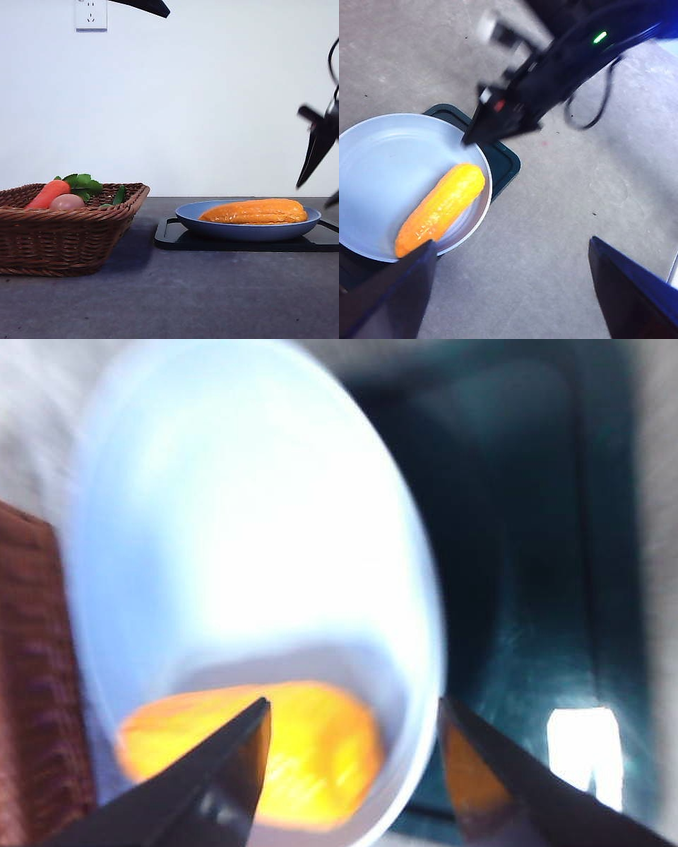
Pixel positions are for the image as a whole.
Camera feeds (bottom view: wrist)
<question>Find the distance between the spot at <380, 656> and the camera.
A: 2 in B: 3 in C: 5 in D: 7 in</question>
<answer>D: 7 in</answer>
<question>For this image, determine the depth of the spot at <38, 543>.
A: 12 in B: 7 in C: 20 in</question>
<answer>A: 12 in</answer>
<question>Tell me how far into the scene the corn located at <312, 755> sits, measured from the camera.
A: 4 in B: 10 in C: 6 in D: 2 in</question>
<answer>C: 6 in</answer>
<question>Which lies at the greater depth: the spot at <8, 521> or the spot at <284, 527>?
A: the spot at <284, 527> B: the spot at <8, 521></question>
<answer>B: the spot at <8, 521></answer>
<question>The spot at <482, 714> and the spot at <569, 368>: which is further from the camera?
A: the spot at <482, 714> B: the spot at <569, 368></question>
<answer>A: the spot at <482, 714></answer>
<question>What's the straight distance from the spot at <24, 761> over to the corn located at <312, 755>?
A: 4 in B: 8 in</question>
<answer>B: 8 in</answer>
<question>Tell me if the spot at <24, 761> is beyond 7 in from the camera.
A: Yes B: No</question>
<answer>A: Yes</answer>
